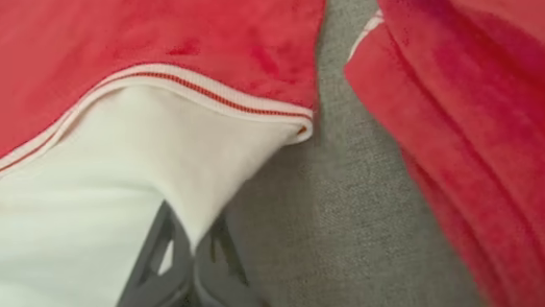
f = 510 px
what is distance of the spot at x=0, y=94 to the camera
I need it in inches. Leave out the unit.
8.5
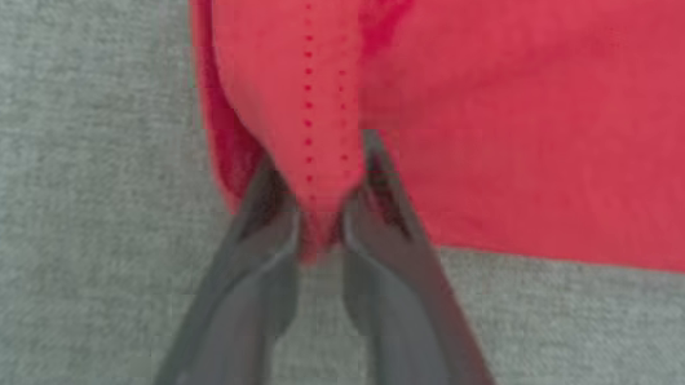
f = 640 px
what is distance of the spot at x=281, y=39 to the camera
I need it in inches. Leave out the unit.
3.4
